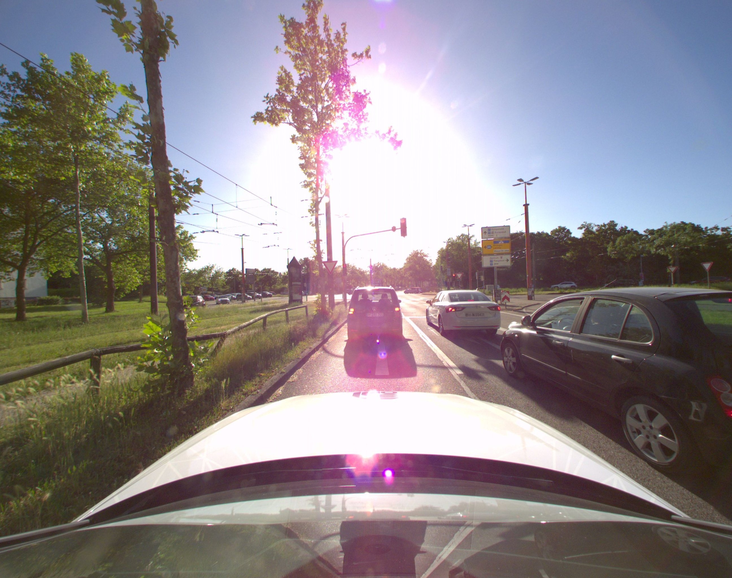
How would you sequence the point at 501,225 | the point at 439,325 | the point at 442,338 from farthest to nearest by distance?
the point at 501,225 > the point at 439,325 > the point at 442,338

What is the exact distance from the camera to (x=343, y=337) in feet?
28.6

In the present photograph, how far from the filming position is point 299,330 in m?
8.33

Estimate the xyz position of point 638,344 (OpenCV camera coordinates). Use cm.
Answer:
(250, 53, 256)

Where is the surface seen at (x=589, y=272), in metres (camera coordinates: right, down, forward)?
(48.57, -3.22, 60.99)

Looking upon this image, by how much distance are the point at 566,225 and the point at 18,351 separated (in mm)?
82665

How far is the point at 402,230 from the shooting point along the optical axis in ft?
55.7

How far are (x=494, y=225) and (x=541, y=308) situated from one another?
804 inches

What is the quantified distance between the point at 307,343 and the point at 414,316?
915 cm

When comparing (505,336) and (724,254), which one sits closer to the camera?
(505,336)

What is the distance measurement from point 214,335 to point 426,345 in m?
4.93

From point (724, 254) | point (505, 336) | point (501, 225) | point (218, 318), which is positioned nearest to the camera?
point (505, 336)

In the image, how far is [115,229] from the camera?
76.7 feet

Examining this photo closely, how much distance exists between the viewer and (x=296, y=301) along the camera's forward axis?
26898 millimetres

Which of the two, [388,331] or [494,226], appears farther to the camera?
[494,226]

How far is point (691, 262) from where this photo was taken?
173ft

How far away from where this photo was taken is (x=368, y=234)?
17.8 meters

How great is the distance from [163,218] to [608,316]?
5.57m

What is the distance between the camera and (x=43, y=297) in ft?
131

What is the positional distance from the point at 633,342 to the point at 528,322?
1.59 metres

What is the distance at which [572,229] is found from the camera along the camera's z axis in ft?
217

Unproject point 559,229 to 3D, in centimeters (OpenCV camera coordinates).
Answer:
(4556, -1384, 6635)

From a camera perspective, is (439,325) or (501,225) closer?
(439,325)
